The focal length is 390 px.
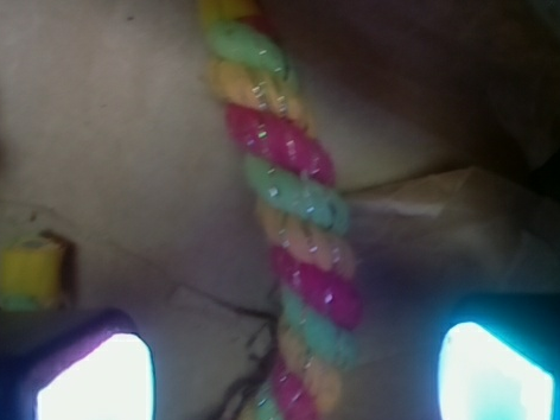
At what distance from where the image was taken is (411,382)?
0.108m

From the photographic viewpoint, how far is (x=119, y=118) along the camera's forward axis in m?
0.093

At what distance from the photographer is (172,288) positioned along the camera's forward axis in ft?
0.337

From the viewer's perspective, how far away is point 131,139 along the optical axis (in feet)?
0.311

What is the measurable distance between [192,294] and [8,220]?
49 millimetres

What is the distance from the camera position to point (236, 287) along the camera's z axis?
10.5 cm

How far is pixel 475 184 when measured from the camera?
0.319 ft

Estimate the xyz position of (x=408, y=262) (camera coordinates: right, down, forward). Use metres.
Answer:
(0.033, 0.014, 0.102)

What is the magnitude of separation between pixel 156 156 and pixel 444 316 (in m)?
0.085

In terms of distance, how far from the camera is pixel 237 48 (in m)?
0.082

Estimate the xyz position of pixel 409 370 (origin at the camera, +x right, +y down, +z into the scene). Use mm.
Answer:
(36, 44, 107)

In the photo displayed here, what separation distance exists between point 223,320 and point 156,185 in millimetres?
40

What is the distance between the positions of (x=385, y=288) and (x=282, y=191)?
0.139 ft

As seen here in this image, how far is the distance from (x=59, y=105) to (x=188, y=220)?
0.041 metres

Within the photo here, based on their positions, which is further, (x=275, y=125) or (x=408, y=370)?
(x=408, y=370)

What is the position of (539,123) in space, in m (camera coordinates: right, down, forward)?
(0.067, -0.022, 0.097)

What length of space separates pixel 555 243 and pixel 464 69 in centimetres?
5.2

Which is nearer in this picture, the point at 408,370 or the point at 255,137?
the point at 255,137

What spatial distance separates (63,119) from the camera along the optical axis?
9.1cm

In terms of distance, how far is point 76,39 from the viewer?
0.290 feet
